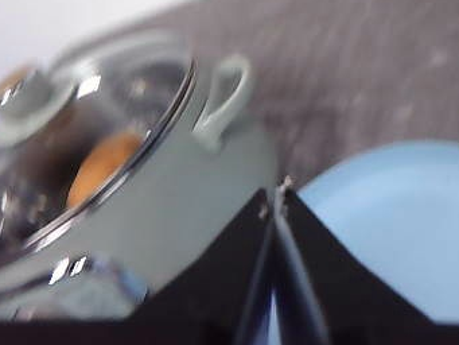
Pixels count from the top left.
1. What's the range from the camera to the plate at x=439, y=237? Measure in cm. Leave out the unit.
37.3
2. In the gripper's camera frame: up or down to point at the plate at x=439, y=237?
down
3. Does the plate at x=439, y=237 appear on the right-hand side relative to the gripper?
Yep
